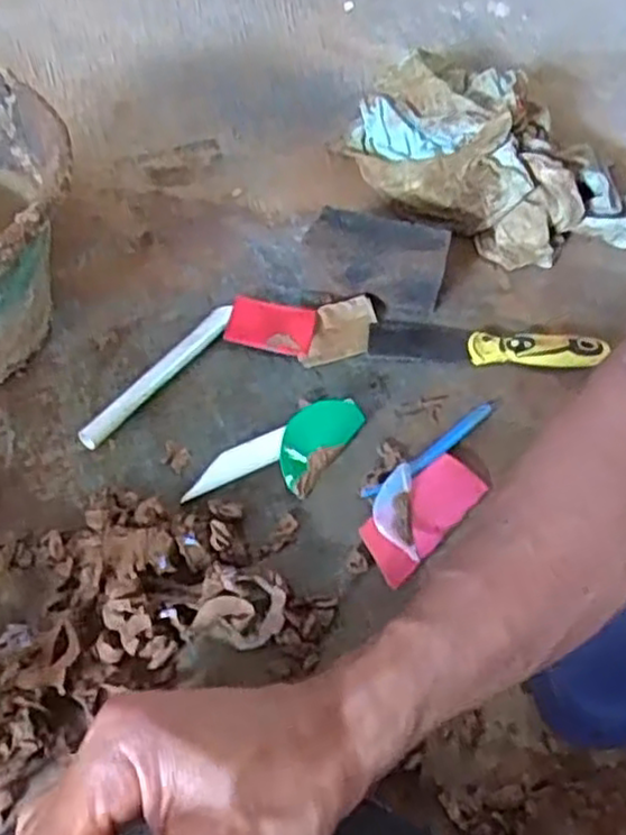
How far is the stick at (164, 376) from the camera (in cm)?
63.7
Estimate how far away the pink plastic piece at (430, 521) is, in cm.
57.8
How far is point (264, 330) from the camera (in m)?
0.677
